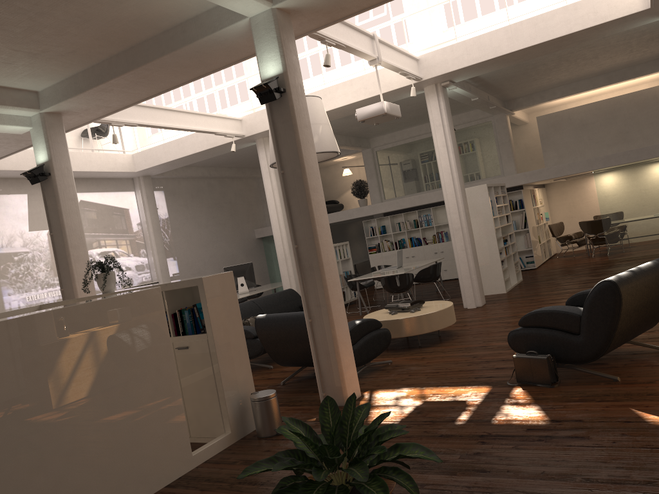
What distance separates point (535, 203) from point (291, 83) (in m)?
14.3

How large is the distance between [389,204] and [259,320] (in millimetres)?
11409

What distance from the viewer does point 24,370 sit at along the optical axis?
4543 millimetres

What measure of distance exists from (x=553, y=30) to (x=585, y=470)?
878 centimetres

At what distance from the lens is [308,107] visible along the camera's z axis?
410 inches

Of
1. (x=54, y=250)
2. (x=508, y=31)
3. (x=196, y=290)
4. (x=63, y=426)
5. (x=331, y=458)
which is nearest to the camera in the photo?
(x=331, y=458)

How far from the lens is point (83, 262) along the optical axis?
964 centimetres

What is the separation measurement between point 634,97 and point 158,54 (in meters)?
14.4

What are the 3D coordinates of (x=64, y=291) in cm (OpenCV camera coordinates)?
(-443, 74, 955)

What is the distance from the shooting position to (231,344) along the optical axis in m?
6.68

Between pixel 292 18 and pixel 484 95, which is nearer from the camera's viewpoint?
pixel 292 18

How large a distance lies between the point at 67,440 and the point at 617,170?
15.9 meters

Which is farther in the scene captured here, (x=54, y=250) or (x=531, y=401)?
(x=54, y=250)

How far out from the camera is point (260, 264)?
2224 cm

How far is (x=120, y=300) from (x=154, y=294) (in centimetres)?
42

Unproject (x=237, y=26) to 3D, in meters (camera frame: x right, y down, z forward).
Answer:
(-1.20, -2.85, 7.39)

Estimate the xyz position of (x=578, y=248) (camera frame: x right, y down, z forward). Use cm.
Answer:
(918, 6, 2102)

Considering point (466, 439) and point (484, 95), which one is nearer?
point (466, 439)

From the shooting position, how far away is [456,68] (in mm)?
11552

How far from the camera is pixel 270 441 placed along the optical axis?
20.6 ft

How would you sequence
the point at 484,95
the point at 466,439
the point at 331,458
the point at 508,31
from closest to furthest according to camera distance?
1. the point at 331,458
2. the point at 466,439
3. the point at 508,31
4. the point at 484,95

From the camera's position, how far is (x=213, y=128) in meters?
13.4

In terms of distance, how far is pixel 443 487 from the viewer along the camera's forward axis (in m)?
4.46
